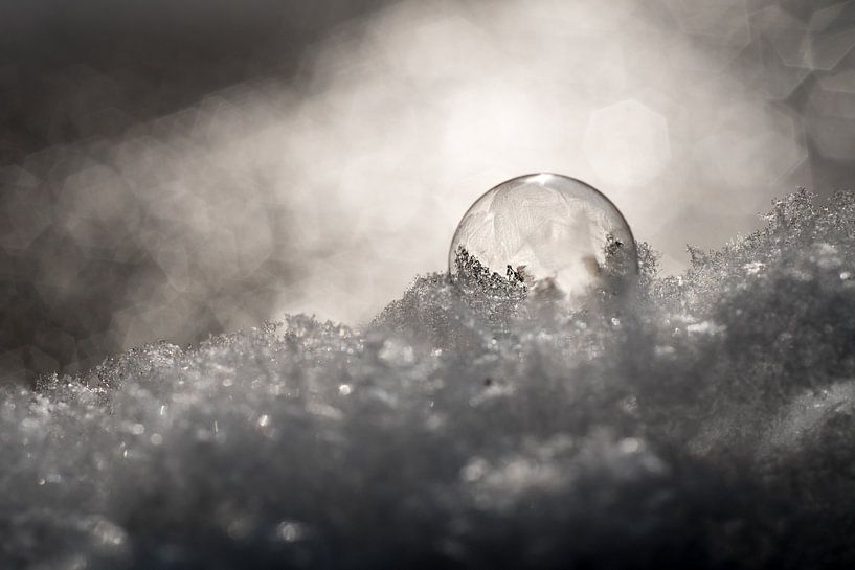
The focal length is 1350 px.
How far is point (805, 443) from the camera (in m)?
0.186
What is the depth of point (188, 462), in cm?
17.7
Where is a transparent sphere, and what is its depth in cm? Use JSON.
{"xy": [546, 238], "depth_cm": 25.0}
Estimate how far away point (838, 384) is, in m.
0.190
